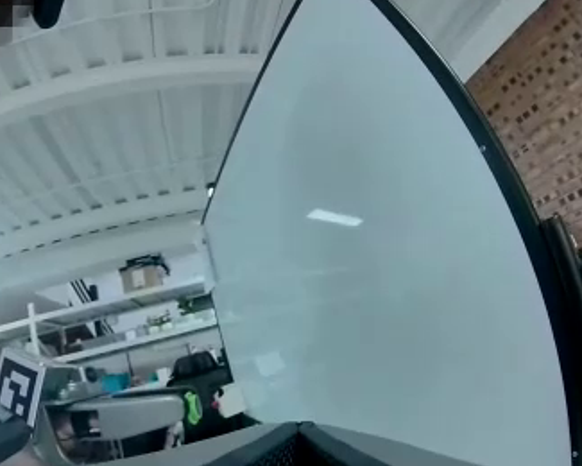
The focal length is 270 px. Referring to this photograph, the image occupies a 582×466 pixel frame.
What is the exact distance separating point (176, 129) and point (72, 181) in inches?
54.80

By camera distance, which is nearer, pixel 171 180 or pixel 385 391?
pixel 385 391

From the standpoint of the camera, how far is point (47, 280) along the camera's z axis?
3110 mm

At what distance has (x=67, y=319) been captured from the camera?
2639mm

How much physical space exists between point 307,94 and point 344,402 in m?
0.691

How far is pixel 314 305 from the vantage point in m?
0.608

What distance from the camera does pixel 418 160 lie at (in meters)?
0.365

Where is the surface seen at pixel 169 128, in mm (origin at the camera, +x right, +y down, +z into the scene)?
(-1224, -1091, 2621)

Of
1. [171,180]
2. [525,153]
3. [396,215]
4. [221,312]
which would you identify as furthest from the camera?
[171,180]

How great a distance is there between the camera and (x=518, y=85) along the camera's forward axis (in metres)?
1.678

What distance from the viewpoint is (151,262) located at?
3.013 m

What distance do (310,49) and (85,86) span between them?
207.9 centimetres

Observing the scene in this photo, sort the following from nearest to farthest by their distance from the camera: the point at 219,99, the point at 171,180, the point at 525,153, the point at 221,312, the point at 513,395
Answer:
1. the point at 513,395
2. the point at 221,312
3. the point at 525,153
4. the point at 219,99
5. the point at 171,180

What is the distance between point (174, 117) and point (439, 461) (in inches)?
117.96

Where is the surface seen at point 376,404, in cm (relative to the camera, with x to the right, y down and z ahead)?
(16.9, 32.8, 44.2)

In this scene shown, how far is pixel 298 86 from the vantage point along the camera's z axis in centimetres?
60.4

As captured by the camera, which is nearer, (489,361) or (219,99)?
(489,361)

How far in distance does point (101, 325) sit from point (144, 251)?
1162 millimetres

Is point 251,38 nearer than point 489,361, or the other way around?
point 489,361

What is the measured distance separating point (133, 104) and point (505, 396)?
9.636 ft

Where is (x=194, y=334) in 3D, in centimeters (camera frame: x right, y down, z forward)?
(-123.5, 124.3, 313.5)

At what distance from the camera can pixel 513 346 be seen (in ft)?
0.812

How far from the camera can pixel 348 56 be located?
1.524 ft
